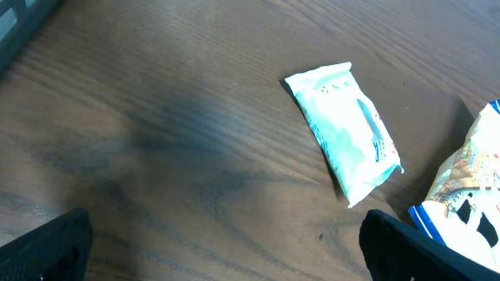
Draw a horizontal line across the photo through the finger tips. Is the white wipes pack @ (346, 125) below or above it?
above
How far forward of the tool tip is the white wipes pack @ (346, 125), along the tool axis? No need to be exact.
15 cm
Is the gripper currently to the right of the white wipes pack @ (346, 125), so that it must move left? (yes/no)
no
